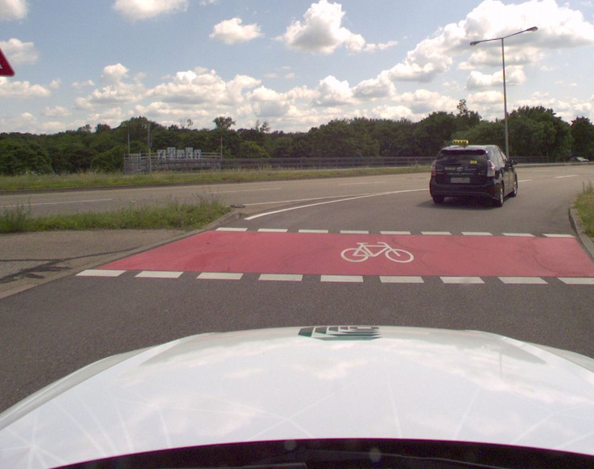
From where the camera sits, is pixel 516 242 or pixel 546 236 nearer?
pixel 516 242

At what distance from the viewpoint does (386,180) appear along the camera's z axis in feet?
73.1

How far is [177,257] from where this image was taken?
6.87 meters

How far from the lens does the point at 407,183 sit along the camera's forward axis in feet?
67.3

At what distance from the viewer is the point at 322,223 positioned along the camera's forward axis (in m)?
9.62

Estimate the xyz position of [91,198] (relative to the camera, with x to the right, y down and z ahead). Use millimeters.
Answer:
(-5800, -1080, 14618)

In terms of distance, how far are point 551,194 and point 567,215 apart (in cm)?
501

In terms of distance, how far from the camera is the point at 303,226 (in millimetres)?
9336

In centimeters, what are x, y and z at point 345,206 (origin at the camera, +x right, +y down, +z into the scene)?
(123, -71, 1210)

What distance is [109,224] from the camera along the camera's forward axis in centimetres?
884

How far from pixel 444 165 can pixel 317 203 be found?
3321 mm

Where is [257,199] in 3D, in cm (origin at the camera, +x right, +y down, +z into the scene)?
(-103, -96, 1362)

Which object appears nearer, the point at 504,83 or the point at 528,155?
the point at 504,83

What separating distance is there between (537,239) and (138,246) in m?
6.28

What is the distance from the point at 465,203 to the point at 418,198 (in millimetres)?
1466

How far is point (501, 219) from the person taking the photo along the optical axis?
10.1 metres

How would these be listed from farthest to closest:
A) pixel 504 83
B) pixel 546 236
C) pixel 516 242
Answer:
pixel 504 83, pixel 546 236, pixel 516 242

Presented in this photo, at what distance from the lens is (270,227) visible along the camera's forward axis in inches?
362

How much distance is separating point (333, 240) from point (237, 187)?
1116cm

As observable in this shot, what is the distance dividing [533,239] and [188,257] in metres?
5.46

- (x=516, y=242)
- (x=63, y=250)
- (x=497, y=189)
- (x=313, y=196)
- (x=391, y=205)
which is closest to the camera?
(x=63, y=250)

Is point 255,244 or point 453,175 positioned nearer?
point 255,244

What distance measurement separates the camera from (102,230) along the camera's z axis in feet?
28.1
